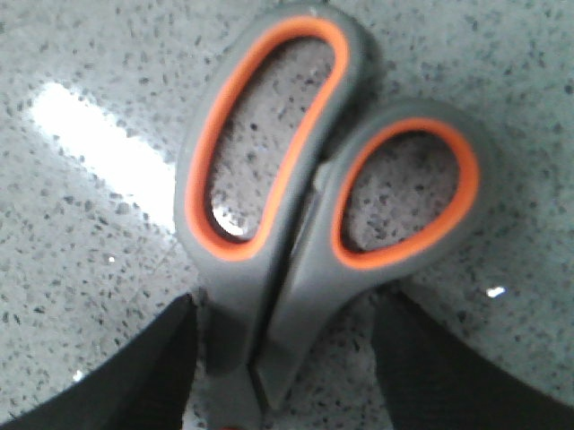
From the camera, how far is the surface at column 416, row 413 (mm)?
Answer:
The surface at column 416, row 413 sits about 91 millimeters away.
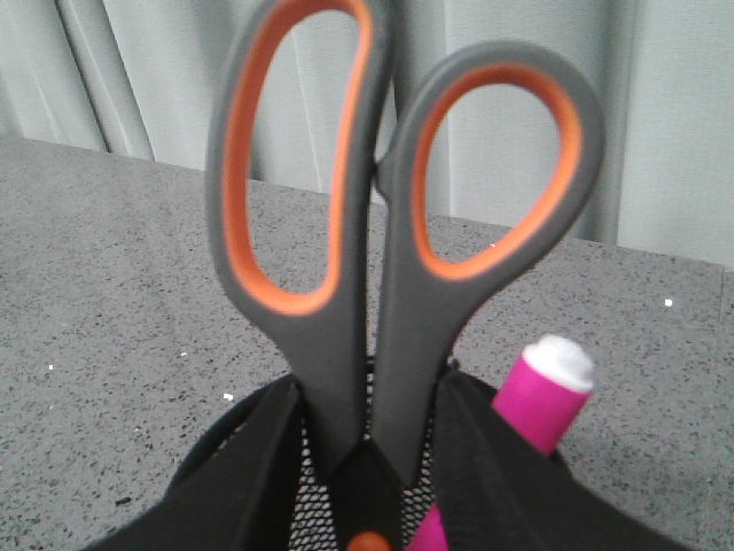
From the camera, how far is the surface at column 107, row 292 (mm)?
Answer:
The surface at column 107, row 292 sits about 366 millimeters away.
